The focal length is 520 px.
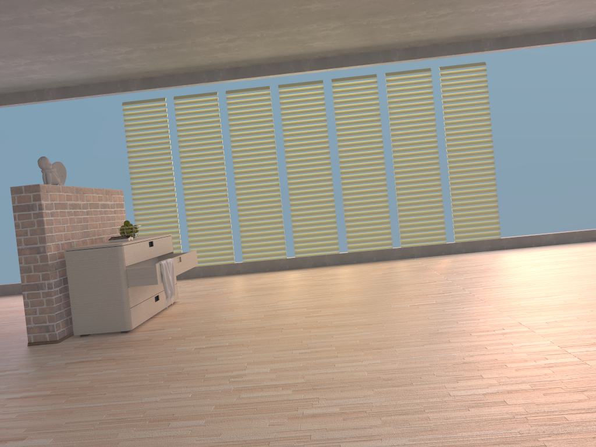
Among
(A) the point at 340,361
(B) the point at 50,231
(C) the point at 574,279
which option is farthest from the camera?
(C) the point at 574,279

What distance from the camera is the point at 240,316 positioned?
3.69 m

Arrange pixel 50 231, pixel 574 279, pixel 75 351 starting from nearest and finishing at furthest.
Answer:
pixel 75 351 < pixel 50 231 < pixel 574 279

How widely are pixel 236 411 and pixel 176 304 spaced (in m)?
2.71

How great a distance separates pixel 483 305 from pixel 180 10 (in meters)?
3.32

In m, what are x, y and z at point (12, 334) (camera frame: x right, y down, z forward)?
(-2.14, 0.83, 3.87)

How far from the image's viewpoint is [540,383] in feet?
6.30

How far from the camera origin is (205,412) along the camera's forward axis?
1.96 metres

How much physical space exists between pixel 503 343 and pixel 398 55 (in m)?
4.43

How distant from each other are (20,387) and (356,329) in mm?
1768

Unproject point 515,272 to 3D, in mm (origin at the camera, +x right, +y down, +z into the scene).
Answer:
(1872, 418, 4444)

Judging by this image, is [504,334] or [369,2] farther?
[369,2]

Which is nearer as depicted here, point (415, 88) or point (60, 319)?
point (60, 319)

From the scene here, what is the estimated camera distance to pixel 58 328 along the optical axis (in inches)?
136

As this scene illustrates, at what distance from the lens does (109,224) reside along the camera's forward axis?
4405mm

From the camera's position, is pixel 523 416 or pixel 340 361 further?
pixel 340 361

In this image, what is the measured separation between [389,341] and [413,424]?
1008 millimetres

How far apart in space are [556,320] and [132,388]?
219cm

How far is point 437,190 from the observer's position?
20.1ft

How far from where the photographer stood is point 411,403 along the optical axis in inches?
72.8

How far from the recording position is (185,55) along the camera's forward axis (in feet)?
18.0

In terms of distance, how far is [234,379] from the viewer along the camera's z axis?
232 cm

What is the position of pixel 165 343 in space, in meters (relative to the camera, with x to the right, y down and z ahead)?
(-0.80, 0.72, 3.12)
